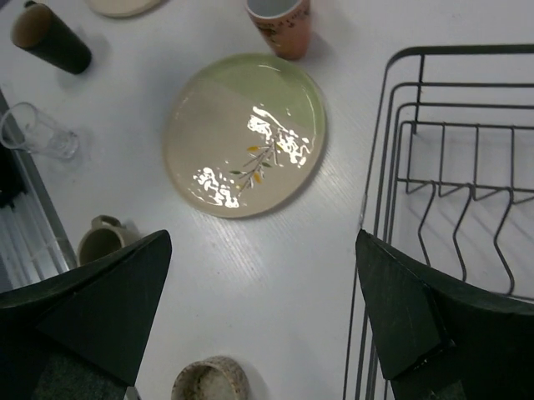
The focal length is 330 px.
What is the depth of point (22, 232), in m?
0.468
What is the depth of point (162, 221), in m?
0.412
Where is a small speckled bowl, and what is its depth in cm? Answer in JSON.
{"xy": [215, 378], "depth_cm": 35.0}
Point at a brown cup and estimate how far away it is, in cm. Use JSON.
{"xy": [39, 32], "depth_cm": 43.2}
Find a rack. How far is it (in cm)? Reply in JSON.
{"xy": [449, 195], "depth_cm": 33.0}
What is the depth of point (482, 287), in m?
0.306
